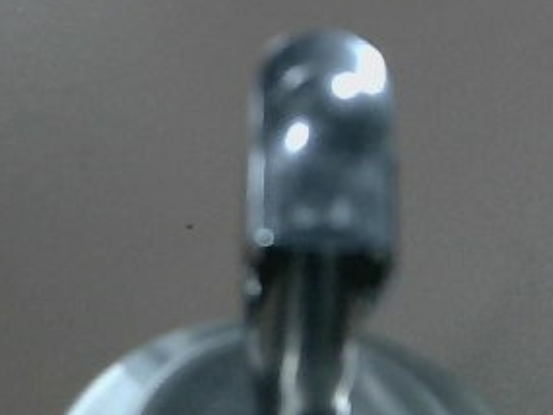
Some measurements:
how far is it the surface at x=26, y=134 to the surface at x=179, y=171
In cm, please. Approximately 6.9 cm
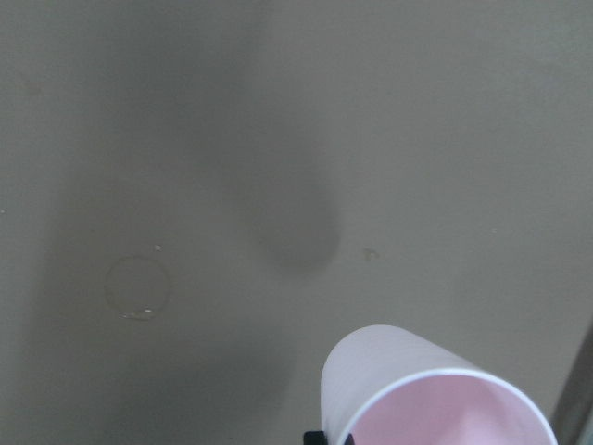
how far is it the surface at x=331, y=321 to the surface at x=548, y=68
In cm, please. Approximately 23.2 cm
